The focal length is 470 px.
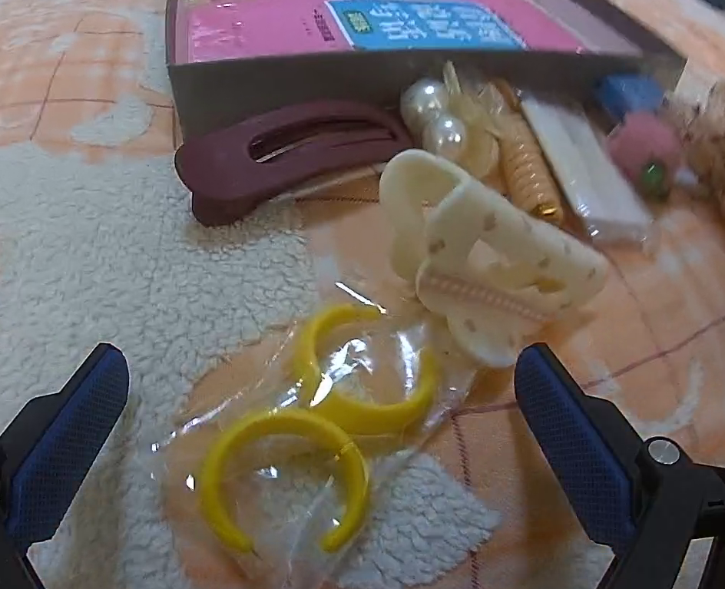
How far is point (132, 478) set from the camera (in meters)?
0.103

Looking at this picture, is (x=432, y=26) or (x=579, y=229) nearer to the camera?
(x=579, y=229)

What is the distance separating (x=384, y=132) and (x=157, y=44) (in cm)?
16.8

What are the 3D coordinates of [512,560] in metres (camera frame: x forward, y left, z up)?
(0.103, -0.039, -0.069)

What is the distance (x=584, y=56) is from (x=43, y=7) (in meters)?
0.405

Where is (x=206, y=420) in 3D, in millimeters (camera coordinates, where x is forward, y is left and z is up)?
(115, 39, -34)

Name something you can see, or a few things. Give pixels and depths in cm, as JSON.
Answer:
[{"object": "maroon clip", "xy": [287, 153], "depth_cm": 15.4}, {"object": "white packet", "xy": [587, 169], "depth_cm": 16.9}, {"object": "shallow brown box", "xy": [395, 84], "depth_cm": 18.3}]

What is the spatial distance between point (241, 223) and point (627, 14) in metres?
0.307

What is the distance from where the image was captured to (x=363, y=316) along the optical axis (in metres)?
0.132

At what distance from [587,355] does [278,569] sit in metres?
0.105

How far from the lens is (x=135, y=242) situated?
0.144 metres

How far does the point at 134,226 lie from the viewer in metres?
0.149

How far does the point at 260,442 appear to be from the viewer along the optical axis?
109mm

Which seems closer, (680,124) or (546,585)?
(546,585)

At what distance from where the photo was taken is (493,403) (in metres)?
0.125

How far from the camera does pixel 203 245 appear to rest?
0.483 feet

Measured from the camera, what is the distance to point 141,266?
13.9 cm

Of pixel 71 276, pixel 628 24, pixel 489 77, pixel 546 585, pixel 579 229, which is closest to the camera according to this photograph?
pixel 546 585
